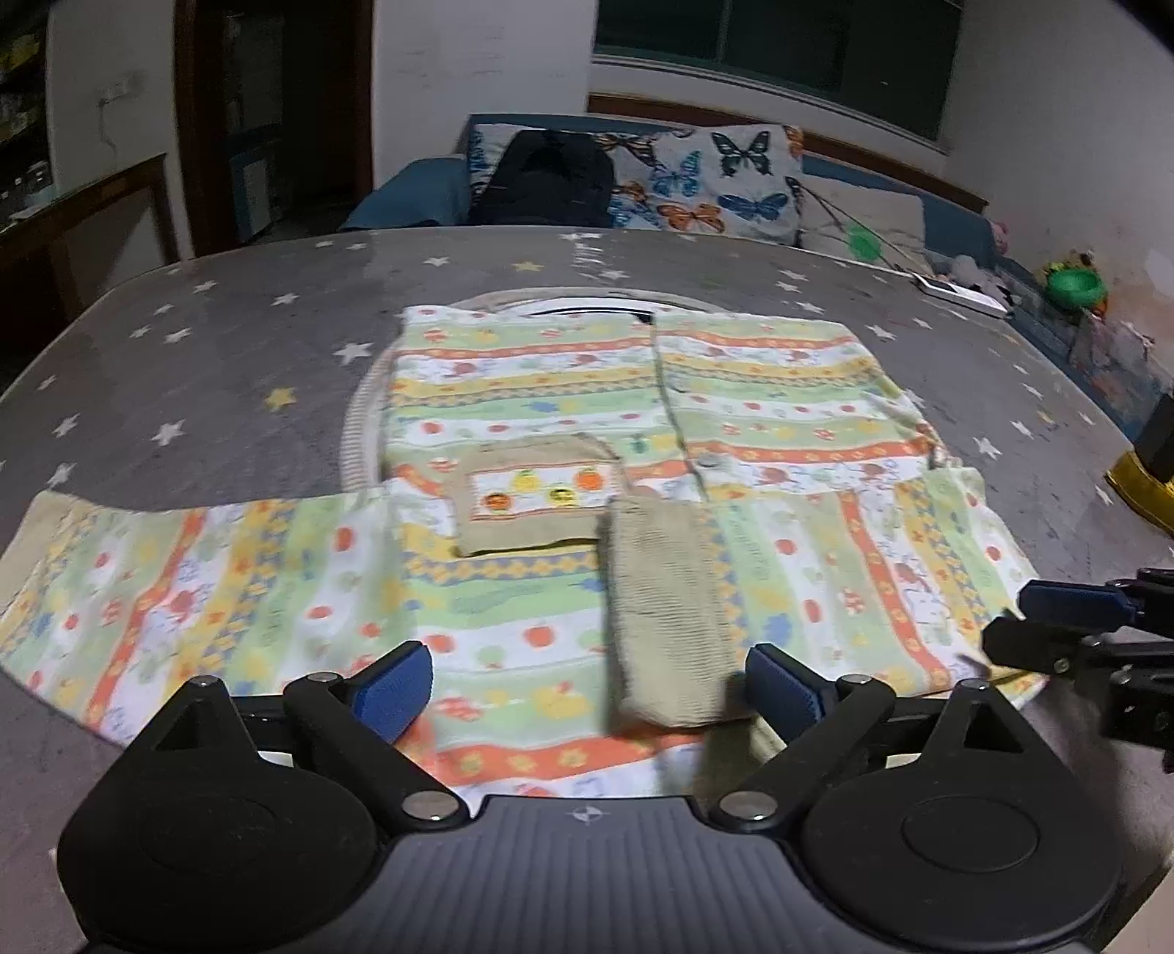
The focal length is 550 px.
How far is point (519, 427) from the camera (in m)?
0.268
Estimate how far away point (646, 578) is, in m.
0.185
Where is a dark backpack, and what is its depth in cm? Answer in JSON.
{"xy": [548, 177], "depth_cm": 117.4}
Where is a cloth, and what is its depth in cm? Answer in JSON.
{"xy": [670, 634], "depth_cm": 17.0}
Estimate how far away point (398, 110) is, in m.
1.458
